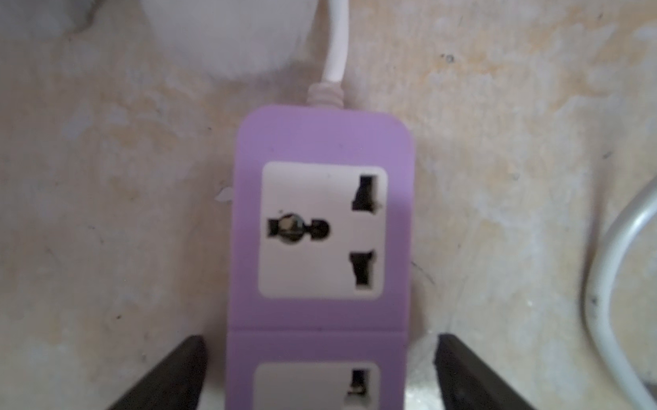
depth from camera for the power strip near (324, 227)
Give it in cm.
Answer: 7.3 cm
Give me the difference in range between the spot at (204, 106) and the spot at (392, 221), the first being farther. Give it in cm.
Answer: 2.3 cm
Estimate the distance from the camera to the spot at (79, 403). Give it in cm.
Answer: 9.5 cm
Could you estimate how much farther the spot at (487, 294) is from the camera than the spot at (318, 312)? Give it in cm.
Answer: 4.0 cm
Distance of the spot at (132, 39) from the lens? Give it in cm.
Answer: 9.4 cm
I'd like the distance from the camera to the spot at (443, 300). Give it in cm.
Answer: 11.0 cm
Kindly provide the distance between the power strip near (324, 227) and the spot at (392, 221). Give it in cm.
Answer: 1.9 cm
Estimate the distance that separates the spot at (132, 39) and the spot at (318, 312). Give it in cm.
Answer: 11.0 cm
